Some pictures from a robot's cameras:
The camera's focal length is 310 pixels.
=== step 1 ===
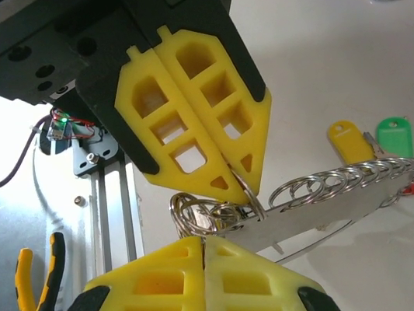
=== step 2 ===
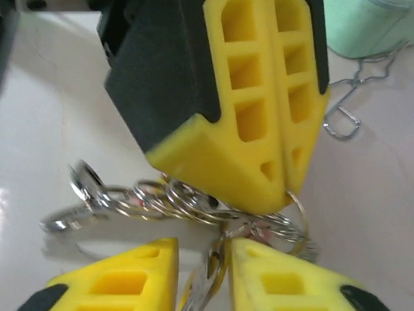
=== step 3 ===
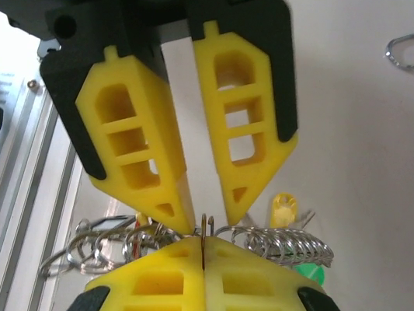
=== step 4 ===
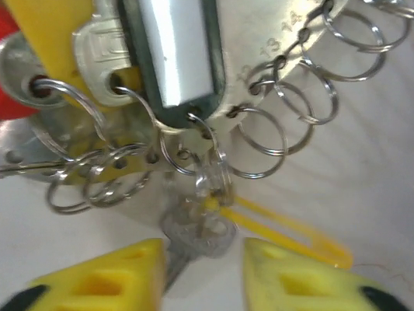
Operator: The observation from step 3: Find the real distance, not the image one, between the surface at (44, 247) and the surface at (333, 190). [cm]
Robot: About 26.3 centimetres.
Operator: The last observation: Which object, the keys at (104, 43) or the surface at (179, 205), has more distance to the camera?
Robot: The surface at (179, 205).
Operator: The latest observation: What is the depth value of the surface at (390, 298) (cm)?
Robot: About 6.2 centimetres.
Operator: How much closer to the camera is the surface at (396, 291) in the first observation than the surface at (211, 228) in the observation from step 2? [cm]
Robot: 5.1 centimetres.
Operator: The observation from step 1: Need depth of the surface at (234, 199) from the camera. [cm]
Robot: About 10.9 centimetres.
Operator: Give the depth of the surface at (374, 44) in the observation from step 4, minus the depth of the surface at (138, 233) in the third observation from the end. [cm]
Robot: -13.5 centimetres.
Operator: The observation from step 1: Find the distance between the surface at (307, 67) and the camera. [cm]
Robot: About 29.2 centimetres.
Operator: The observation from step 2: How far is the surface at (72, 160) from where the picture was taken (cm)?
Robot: About 24.5 centimetres.
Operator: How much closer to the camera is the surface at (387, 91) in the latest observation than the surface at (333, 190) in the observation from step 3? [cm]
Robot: 16.6 centimetres.
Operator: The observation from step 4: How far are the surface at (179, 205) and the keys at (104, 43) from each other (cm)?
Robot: About 6.0 centimetres.
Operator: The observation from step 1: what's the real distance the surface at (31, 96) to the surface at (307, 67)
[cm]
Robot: About 25.1 centimetres.
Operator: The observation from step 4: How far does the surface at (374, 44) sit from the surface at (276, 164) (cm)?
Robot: About 5.0 centimetres.
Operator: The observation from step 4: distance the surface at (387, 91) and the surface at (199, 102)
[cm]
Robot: About 7.4 centimetres.
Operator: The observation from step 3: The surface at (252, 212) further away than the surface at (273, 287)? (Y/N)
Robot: Y.
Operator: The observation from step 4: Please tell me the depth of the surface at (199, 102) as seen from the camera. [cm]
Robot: About 7.8 centimetres.
